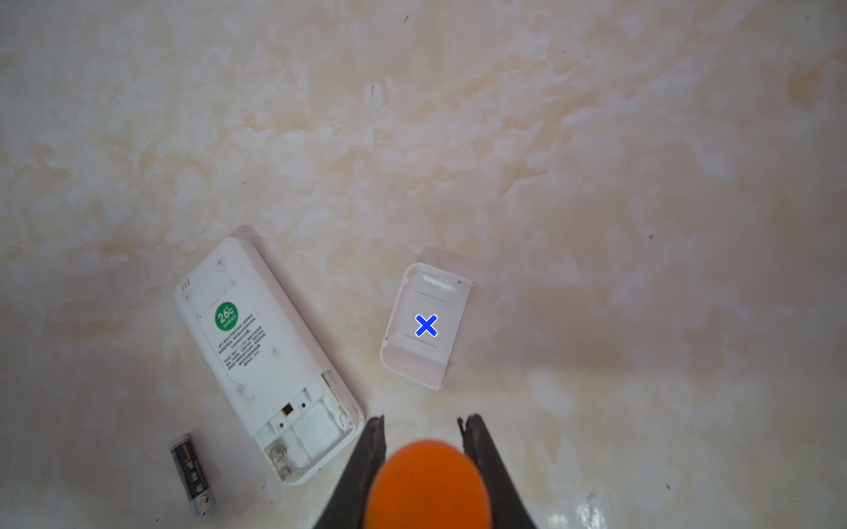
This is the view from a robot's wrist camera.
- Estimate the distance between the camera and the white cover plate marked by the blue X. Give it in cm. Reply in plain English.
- It's roughly 15.9 cm from the lens.
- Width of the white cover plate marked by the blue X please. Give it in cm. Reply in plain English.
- 3.7 cm or so.
